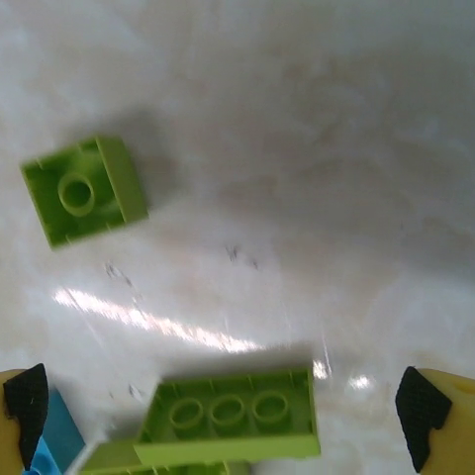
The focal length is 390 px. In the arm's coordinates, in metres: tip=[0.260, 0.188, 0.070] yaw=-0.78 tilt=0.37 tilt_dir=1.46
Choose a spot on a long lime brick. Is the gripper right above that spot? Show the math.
Long lime brick: at (234, 422)
Spot straight below the gripper: (255, 309)
Offset right in the image ≈ -0.004 m
Offset up in the image ≈ -0.035 m
Image right, in the arm's axes = (cos(yaw), sin(yaw)) = (cos(-0.78), sin(-0.78)) = (0.711, -0.703)
Image up, in the arm's axes = (-sin(yaw), cos(yaw)) = (0.703, 0.711)
Move = offset right * image right + offset up * image up = -0.004 * (0.711, -0.703) + (-0.035) * (0.703, 0.711) = (-0.027, -0.022) m
Target = tip + move = (0.260, 0.188) + (-0.027, -0.022) = (0.233, 0.166) m
Distance to move = sqrt((-0.027)^2 + (-0.022)^2) = 0.035 m
Lined up (within 0.02 m)? 0.035 >= 0.02, so no
